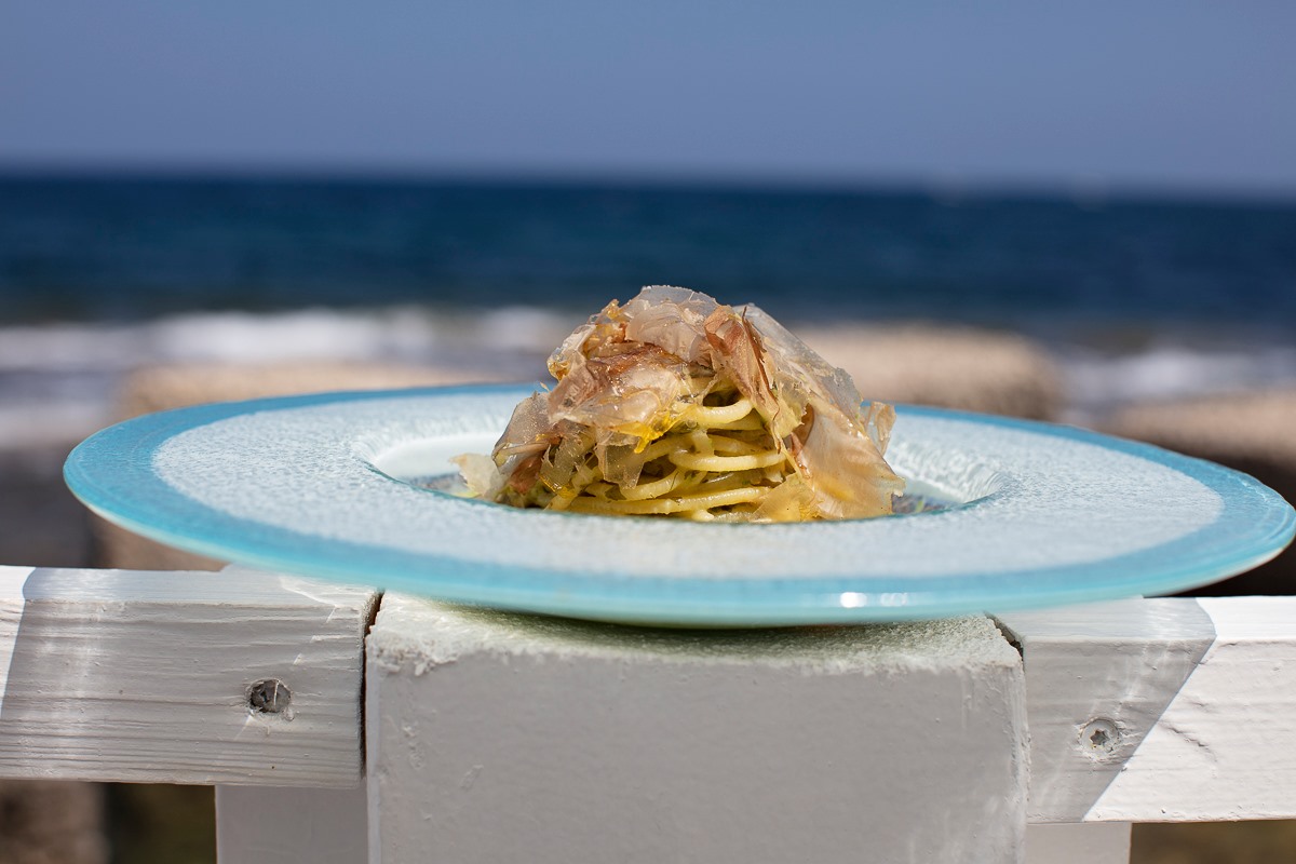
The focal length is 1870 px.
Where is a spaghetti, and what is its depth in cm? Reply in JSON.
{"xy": [689, 422], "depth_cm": 45.8}
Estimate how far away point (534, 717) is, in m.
0.408
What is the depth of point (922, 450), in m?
0.491
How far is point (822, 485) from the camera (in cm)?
45.8
